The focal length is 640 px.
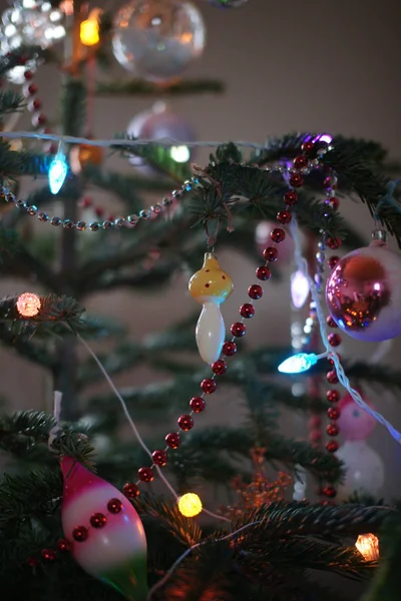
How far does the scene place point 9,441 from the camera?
0.56 metres

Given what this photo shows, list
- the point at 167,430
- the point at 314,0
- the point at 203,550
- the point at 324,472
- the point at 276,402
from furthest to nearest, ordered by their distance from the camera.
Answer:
the point at 314,0 > the point at 167,430 > the point at 276,402 > the point at 324,472 > the point at 203,550

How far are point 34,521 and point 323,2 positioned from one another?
1.46 m

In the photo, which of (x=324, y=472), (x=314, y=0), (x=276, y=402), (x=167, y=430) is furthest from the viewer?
(x=314, y=0)

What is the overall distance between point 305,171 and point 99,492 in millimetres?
299

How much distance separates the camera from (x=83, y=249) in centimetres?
112

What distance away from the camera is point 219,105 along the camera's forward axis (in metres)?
1.78

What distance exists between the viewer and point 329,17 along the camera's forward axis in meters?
1.61

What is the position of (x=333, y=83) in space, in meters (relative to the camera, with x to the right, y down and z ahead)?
(0.34, -0.55, 1.62)

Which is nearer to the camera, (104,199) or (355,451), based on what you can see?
(355,451)

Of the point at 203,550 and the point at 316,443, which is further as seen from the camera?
the point at 316,443

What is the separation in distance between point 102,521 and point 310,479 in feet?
2.41

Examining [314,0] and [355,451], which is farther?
[314,0]

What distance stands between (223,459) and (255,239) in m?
0.32

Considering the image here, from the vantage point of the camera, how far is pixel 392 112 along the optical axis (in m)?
1.53

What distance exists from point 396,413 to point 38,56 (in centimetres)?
94

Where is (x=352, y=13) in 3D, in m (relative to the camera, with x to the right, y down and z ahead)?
(0.38, -0.71, 1.58)

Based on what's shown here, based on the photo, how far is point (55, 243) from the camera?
112cm

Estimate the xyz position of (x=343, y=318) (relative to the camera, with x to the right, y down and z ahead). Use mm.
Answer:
(114, 14, 510)

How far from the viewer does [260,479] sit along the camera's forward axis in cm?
56

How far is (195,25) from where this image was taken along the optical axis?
0.86 m

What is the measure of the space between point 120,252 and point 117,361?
26 cm

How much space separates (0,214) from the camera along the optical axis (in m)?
0.75
